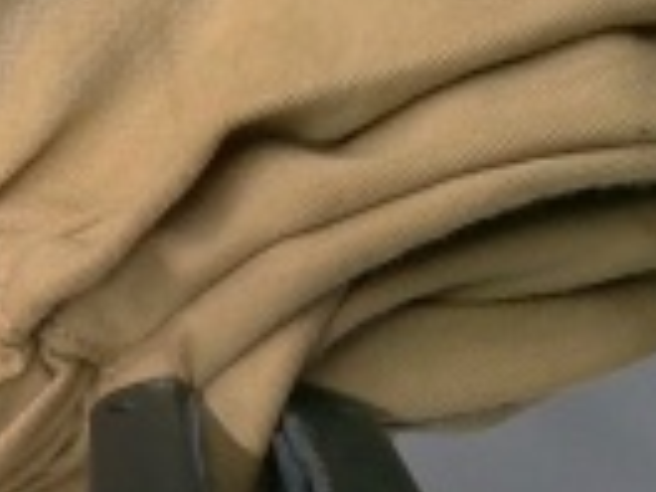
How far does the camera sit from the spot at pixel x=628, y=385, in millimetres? 273mm.
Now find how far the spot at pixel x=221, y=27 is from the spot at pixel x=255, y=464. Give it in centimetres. 4.5cm or so.
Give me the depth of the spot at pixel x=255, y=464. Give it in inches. 3.6in.
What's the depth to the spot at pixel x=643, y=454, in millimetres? It's 262mm away.
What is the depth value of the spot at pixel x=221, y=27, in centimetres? Its depth is about 11.1cm.
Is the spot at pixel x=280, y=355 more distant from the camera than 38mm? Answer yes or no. yes
